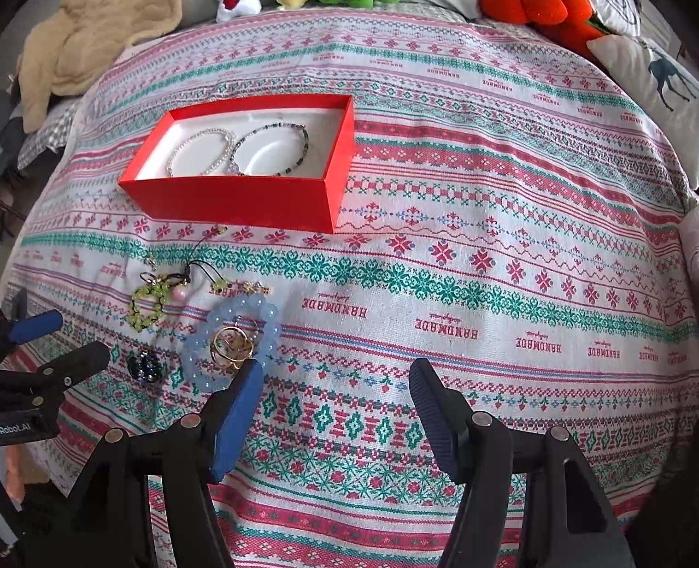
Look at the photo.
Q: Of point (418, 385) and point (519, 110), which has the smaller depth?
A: Point (418, 385).
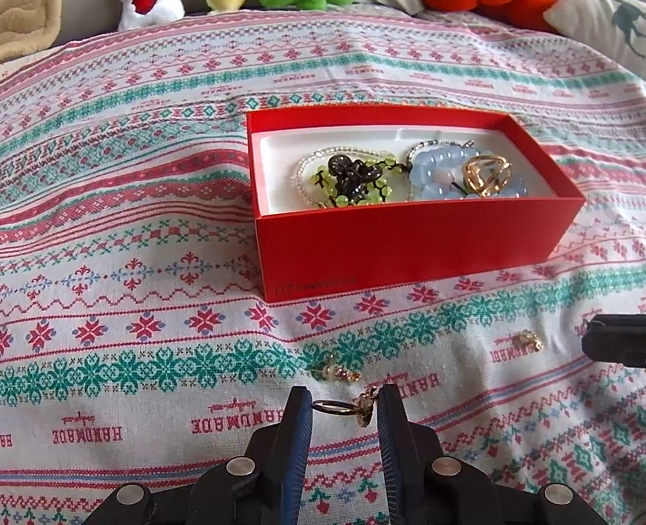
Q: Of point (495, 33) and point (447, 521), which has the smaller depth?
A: Point (447, 521).
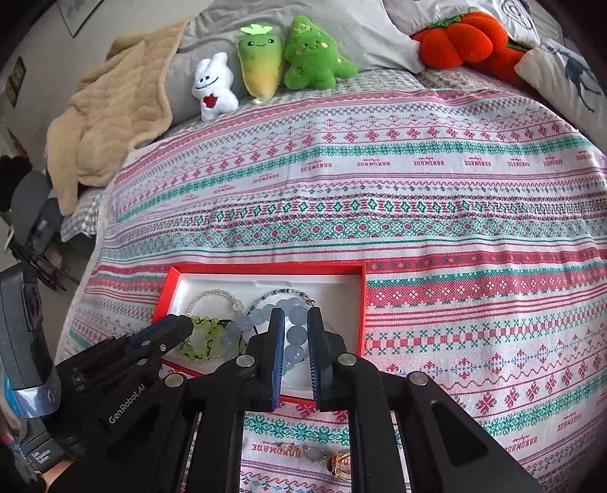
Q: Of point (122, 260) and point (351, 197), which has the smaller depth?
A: Point (351, 197).
